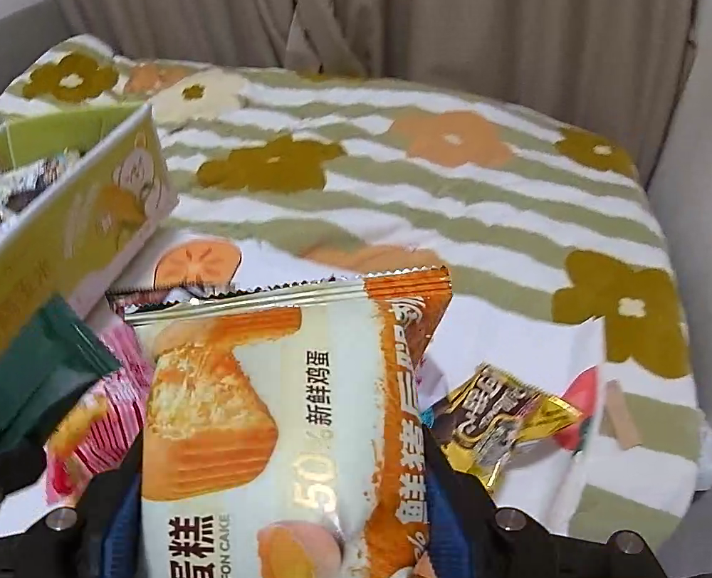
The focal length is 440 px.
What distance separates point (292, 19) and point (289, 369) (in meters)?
1.325

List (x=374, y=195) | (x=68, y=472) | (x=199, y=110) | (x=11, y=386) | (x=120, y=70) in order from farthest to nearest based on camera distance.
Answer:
(x=120, y=70) → (x=199, y=110) → (x=374, y=195) → (x=68, y=472) → (x=11, y=386)

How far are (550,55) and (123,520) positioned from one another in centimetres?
134.5

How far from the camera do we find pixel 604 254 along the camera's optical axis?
0.653 meters

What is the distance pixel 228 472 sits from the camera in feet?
0.251

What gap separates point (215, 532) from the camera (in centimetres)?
6.9

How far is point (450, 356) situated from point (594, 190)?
2.284 ft

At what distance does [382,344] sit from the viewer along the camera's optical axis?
0.097m

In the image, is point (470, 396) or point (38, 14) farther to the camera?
point (38, 14)

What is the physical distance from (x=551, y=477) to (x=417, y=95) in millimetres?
983

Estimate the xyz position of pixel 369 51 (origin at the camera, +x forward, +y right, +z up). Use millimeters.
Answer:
(1155, 66, 697)

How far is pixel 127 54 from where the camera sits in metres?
1.290

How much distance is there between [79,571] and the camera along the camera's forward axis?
0.171 ft

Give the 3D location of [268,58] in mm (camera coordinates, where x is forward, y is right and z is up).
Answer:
(1253, -254, 749)

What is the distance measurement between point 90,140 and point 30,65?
1092 millimetres

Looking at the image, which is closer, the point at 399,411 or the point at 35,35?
the point at 399,411

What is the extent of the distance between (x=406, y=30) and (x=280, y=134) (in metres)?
0.558

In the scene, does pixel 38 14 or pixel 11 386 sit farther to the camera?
pixel 38 14

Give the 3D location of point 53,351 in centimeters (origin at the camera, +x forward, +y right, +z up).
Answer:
(11.9, -10.0, -2.0)

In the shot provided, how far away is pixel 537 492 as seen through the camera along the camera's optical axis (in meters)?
0.230

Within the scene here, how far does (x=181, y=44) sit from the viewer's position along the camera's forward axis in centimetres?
129.3

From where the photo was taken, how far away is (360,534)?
0.071 metres

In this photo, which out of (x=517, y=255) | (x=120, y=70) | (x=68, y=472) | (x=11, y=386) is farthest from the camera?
(x=120, y=70)
